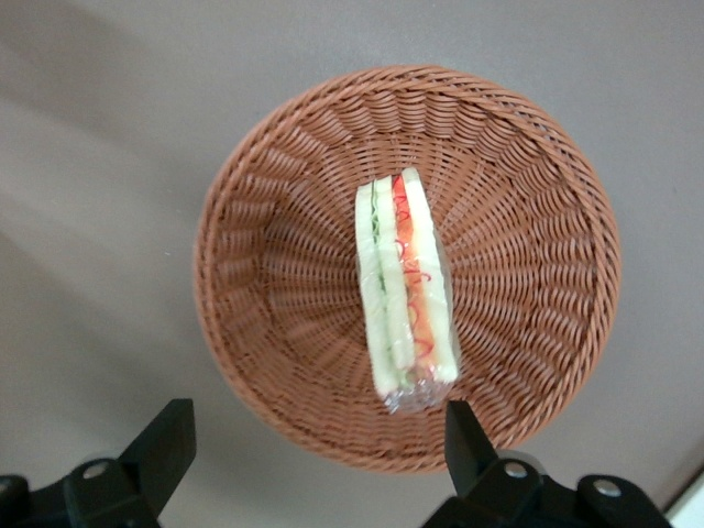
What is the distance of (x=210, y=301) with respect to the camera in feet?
1.016

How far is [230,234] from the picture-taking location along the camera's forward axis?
31.1cm

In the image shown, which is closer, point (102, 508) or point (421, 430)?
point (102, 508)

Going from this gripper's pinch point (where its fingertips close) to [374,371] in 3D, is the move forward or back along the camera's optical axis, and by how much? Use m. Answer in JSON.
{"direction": "forward", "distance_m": 0.071}

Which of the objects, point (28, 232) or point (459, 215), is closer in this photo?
point (459, 215)

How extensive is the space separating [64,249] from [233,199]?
185 millimetres

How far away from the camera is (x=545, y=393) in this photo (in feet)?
1.010

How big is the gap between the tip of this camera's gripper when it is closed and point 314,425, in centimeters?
18.9

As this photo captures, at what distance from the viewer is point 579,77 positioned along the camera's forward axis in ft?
0.996

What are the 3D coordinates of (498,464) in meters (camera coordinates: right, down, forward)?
(0.036, 0.049, 0.106)

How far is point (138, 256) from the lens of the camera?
363mm

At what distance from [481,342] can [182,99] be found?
0.990 ft

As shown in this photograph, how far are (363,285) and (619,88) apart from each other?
23.4 centimetres

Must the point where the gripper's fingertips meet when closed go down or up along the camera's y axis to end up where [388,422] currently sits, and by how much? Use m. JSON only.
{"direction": "down", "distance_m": 0.073}

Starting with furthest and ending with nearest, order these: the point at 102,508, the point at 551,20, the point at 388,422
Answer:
the point at 388,422, the point at 551,20, the point at 102,508

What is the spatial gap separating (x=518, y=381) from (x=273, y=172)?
24.2 cm

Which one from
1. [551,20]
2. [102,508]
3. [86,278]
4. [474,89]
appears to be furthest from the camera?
[86,278]

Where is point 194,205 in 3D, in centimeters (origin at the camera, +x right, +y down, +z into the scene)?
(-13.2, -5.3, 34.8)

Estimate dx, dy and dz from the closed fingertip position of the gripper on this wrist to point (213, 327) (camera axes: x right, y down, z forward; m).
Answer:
(-0.092, -0.010, 0.150)

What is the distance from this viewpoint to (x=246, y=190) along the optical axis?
29.9 cm

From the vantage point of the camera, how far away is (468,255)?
32.1cm

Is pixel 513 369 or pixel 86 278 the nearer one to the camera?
pixel 513 369

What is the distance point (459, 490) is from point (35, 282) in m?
0.405

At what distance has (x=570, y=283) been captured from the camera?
0.301m

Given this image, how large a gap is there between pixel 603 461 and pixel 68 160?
523 millimetres

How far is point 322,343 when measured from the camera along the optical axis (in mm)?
353

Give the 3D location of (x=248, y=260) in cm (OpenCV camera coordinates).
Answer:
(-8.4, -0.8, 33.4)
